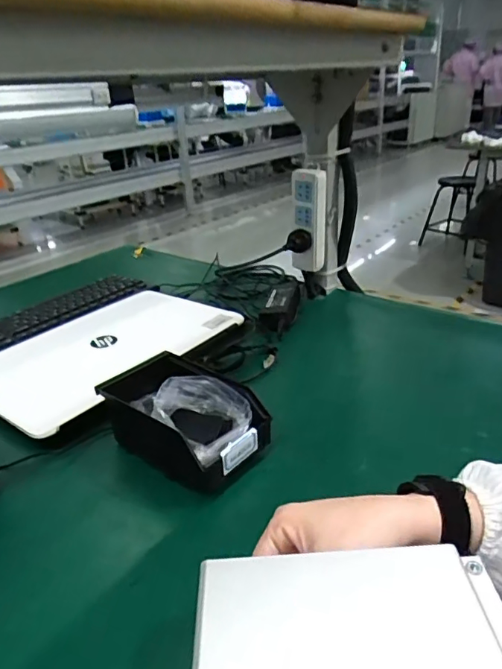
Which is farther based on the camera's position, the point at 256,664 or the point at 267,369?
the point at 267,369

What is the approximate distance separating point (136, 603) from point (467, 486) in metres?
0.28

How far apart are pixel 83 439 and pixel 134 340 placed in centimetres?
21.6

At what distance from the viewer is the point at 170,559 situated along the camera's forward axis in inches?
17.80

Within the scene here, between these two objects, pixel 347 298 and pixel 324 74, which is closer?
pixel 324 74

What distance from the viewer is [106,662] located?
1.209 feet

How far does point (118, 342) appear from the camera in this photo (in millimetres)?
770

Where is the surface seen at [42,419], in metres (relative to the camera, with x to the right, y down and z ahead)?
(-0.249, 0.101, 0.604)

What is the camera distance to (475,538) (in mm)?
320

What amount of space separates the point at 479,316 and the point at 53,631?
2604 millimetres

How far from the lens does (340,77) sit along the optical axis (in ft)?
2.25

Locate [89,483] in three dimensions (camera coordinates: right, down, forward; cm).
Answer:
(-17.0, 15.8, 53.5)

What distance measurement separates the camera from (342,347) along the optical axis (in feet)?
2.53

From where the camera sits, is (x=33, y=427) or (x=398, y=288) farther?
(x=398, y=288)

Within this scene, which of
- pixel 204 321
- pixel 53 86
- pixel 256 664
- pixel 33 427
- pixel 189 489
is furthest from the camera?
pixel 204 321

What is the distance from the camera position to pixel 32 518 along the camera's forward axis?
49.9cm

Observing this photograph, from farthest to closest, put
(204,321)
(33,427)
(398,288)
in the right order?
(398,288) → (204,321) → (33,427)

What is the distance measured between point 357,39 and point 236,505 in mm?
610

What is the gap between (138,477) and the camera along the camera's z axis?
54.2cm

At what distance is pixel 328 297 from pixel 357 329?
124 millimetres

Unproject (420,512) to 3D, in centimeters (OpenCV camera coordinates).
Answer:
(10.6, 11.2, 31.8)

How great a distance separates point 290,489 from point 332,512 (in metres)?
0.20

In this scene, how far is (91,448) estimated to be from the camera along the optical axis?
578 millimetres
